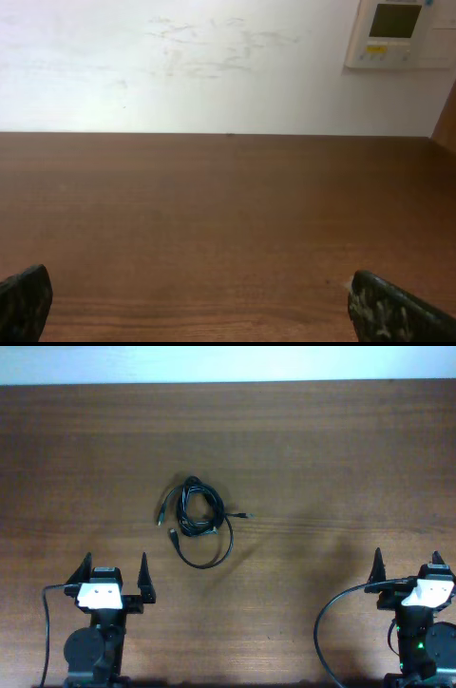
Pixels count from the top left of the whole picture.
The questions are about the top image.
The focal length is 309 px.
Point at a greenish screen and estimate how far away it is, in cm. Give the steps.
Pixel: (400, 34)
Edge pixels: (372, 20), (416, 20)
Size in the image = 416 - 372 = 44 px
Actual size ≈ 8.0 cm
Depth = focal length × actual size / size in the image = 309 × 8.0 / 44 = 56.2 cm
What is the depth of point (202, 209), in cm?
41.1
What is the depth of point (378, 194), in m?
0.463
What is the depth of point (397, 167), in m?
0.540
